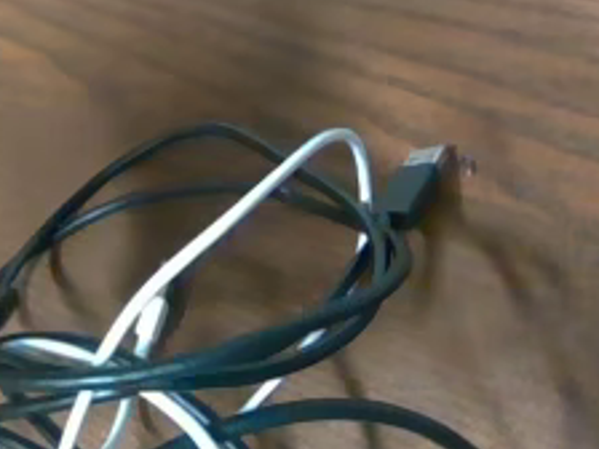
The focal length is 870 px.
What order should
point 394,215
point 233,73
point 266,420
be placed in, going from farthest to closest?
point 233,73 → point 394,215 → point 266,420

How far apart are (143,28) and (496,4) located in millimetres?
142

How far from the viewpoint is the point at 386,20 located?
1.045 ft

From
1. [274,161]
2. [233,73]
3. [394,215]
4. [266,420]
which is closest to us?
[266,420]

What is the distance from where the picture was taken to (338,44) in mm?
320

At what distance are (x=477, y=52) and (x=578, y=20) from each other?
3.3cm

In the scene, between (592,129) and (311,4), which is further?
(311,4)

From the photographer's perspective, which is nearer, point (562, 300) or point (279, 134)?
point (562, 300)

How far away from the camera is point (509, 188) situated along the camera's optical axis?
0.906 ft

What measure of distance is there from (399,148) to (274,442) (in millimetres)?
103

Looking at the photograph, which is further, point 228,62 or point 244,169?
point 228,62

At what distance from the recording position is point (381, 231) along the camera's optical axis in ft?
0.856

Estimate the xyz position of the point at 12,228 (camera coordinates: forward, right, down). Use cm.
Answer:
(33.5, -11.5, 0.2)

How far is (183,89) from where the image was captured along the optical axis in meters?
0.335

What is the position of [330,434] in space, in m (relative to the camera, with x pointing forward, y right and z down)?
(0.262, 0.008, 0.061)

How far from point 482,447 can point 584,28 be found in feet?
0.450

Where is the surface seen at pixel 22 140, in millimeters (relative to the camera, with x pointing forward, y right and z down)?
(353, -117, -35)

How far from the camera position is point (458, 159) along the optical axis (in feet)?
0.937

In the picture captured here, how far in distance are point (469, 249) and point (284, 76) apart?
0.097 m

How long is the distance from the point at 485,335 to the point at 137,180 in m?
0.139

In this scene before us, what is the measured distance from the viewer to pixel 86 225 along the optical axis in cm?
32.2

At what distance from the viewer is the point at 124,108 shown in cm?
34.1

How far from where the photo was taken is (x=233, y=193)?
30.7cm
